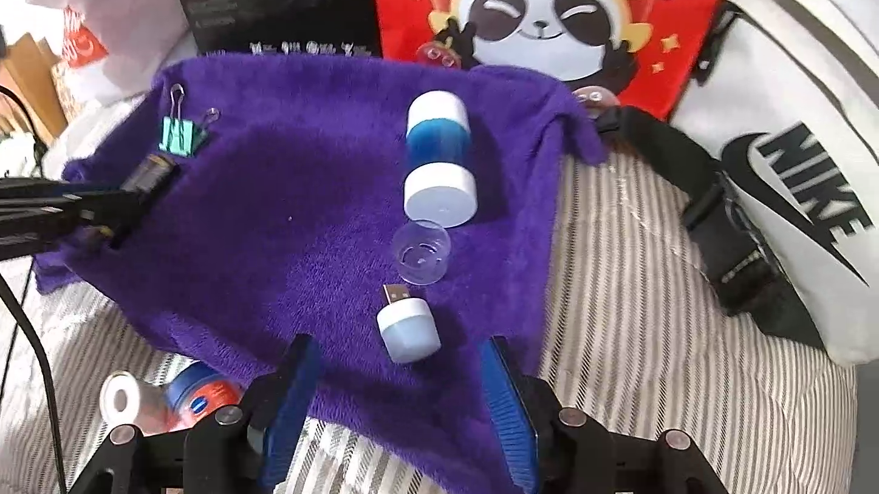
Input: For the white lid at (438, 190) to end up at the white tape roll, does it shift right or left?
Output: Left.
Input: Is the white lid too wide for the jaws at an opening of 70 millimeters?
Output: No.
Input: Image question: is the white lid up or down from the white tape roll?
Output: Up.
